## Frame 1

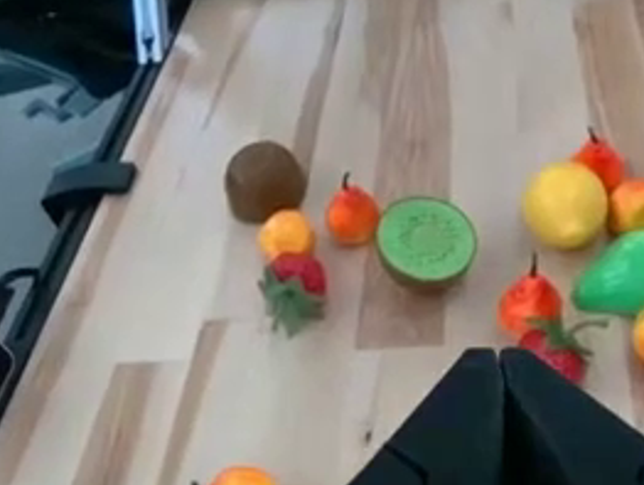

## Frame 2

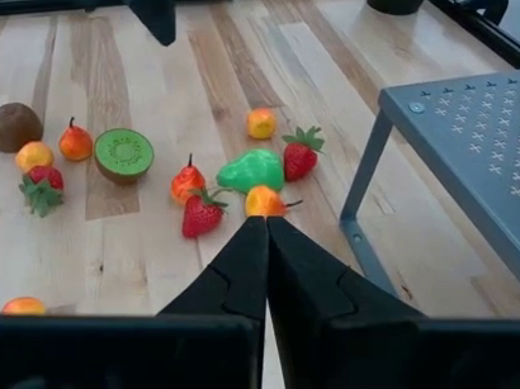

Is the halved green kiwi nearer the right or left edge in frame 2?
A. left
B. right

A

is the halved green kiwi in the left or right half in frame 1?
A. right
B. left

A

